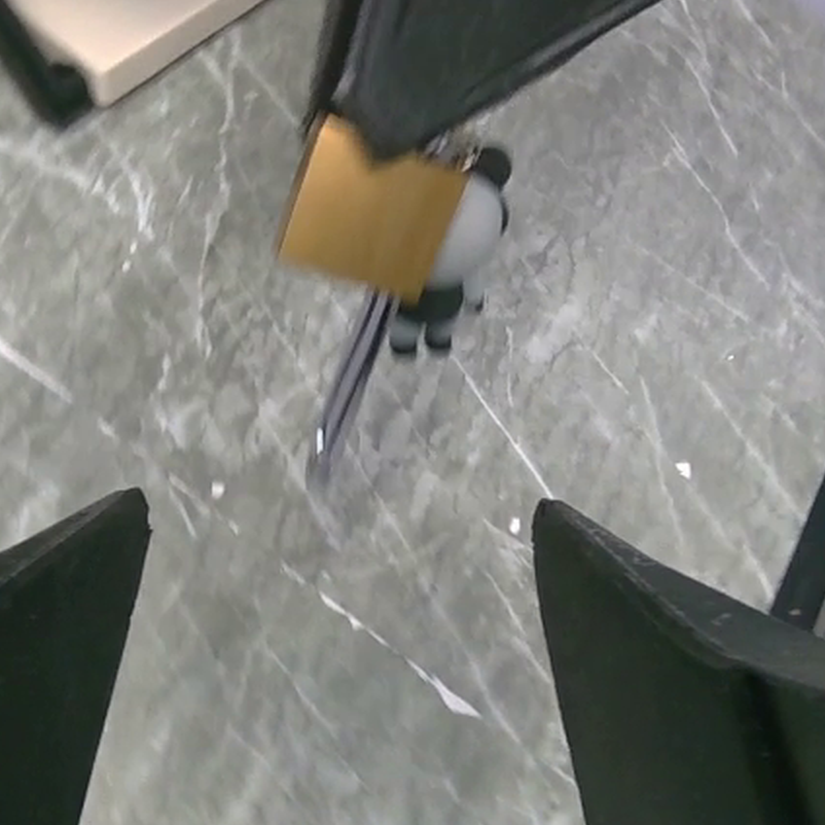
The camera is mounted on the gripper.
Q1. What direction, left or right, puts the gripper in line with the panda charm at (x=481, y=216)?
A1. Going by the photo, right.

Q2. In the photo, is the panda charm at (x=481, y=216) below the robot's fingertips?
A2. No.

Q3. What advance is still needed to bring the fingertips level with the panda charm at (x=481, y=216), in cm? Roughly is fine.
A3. 4 cm more.

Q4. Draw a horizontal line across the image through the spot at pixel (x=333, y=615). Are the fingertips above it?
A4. Yes.

